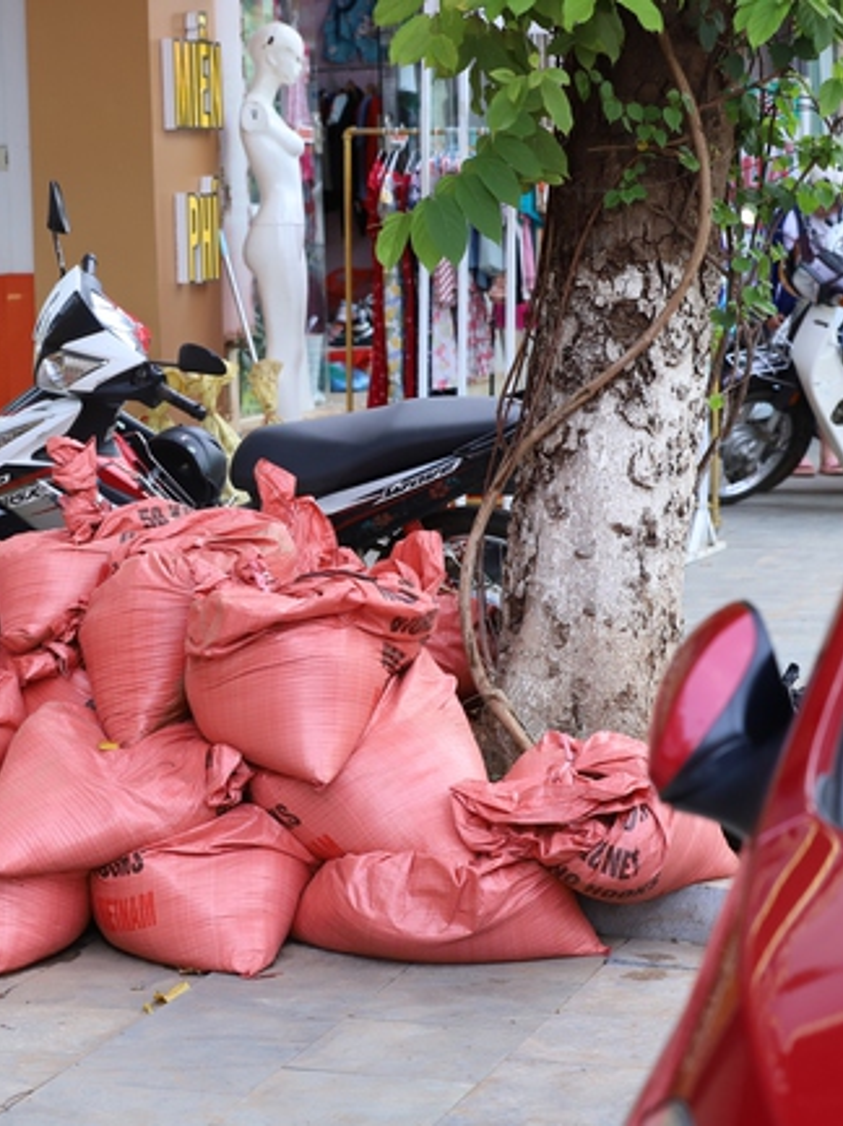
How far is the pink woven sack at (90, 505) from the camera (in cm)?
554.3
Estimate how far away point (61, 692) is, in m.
5.23
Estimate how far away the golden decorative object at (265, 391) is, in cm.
1106.2
